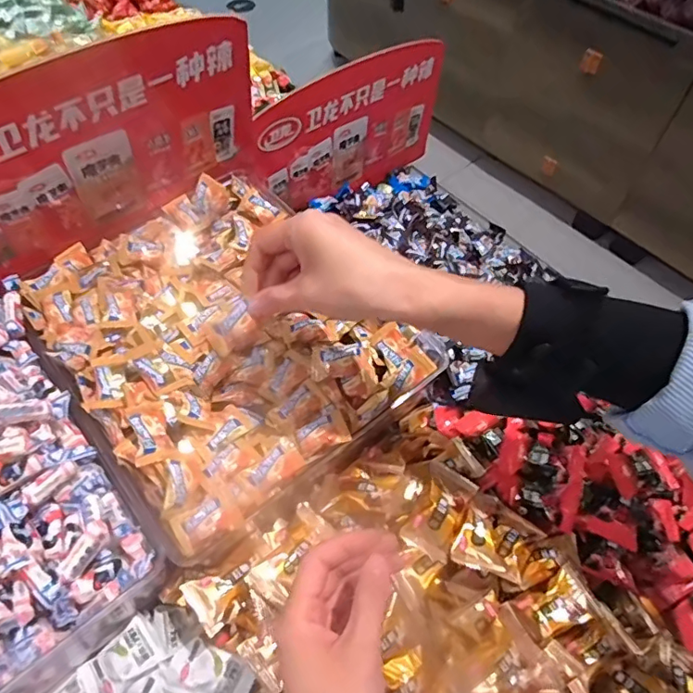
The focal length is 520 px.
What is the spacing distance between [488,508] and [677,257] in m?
1.740

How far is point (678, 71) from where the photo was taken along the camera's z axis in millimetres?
1459

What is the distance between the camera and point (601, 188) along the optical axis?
71.59 inches

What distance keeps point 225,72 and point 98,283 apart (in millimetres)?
207

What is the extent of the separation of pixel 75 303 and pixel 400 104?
1.473ft

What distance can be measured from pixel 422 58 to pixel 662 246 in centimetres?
153.5

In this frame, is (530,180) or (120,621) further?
(530,180)

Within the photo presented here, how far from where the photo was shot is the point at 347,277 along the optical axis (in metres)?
0.294

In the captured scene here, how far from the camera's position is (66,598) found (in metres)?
0.323

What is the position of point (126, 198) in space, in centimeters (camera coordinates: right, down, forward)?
(-19.9, -13.4, 46.7)

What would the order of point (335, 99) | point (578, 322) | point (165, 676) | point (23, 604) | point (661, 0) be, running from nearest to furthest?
point (578, 322) < point (23, 604) < point (165, 676) < point (335, 99) < point (661, 0)

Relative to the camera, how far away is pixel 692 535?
42.6cm

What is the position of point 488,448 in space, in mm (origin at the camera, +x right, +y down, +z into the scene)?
(121, 87, 439)

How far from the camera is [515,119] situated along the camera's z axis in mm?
2075

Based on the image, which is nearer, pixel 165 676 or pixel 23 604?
pixel 23 604

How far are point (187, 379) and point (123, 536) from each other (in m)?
0.117

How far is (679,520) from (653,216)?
161.3cm

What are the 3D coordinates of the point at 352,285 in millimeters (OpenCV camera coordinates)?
(3, -34, 293)

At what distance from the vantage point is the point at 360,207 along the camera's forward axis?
63.1cm

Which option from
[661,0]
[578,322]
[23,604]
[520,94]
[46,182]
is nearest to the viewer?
[578,322]

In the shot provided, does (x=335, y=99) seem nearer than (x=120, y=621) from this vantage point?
No

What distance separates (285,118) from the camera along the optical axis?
1.750ft

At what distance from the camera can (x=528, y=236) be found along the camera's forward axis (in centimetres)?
226.6
